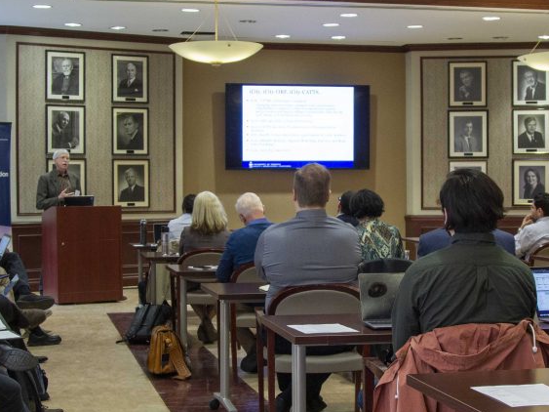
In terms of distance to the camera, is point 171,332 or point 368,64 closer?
point 171,332

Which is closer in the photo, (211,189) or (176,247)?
(176,247)

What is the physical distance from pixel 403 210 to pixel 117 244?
4766 mm

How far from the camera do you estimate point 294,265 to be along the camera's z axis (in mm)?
5126

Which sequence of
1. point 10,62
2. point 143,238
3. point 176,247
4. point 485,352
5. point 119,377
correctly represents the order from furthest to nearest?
point 10,62 > point 143,238 > point 176,247 > point 119,377 > point 485,352

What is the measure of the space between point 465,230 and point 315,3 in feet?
25.8

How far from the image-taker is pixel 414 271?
3.26 meters

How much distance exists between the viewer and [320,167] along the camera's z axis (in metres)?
5.22

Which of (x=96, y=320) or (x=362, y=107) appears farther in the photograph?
(x=362, y=107)

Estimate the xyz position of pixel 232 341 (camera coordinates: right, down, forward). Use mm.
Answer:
(-250, 809, 5871)

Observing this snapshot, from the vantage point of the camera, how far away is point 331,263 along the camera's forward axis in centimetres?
518

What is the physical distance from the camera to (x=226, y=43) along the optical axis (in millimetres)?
9456

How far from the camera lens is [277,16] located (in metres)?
11.6

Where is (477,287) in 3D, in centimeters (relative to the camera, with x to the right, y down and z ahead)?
(67, 27, 319)

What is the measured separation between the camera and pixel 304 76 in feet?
45.8

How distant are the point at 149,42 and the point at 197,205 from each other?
18.4ft

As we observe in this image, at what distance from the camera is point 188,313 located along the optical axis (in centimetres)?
1015

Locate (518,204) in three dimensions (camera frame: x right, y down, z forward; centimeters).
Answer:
(347, -2, 1379)

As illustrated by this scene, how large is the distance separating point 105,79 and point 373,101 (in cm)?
382

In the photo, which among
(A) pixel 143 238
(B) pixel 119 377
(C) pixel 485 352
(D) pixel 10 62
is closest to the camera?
(C) pixel 485 352

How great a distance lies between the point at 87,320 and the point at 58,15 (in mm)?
3810

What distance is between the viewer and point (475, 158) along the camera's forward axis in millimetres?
13772

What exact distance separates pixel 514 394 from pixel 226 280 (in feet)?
12.9
